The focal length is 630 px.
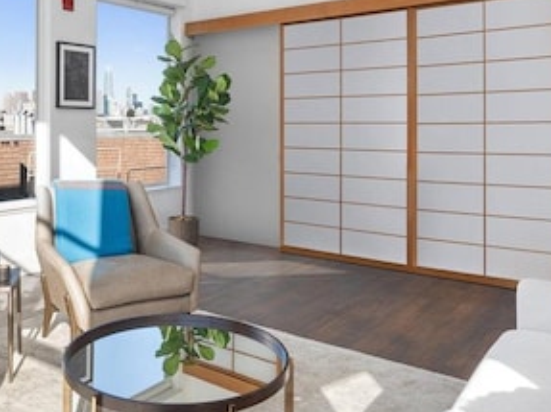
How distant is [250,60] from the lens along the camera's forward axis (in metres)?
6.34

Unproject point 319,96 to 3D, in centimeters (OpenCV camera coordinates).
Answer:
(38, -100, 585)

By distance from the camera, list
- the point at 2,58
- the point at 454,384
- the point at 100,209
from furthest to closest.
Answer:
the point at 2,58
the point at 100,209
the point at 454,384

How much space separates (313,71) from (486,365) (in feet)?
13.7

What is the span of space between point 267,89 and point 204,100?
0.74 meters

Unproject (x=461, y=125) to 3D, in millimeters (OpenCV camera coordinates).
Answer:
(1412, -629, 5159)

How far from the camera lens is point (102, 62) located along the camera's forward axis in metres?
5.55

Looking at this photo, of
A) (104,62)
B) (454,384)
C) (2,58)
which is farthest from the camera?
(104,62)

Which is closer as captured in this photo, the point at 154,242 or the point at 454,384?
the point at 454,384

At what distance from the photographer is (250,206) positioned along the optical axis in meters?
6.43

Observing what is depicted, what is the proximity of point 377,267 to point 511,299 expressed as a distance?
3.76 feet

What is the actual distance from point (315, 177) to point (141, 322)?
12.0ft

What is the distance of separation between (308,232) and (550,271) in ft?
6.53

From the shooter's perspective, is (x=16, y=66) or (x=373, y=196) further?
(x=373, y=196)

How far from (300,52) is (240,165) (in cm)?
129

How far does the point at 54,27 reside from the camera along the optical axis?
16.0ft

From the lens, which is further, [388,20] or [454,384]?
[388,20]

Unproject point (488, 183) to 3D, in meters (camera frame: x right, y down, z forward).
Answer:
(1.58, -0.18, 5.08)

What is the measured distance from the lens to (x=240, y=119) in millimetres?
6460

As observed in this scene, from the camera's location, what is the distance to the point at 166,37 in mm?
6326

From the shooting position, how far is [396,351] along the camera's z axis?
341 cm

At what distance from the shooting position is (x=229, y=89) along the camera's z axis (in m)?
6.32

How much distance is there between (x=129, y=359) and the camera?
2183 millimetres
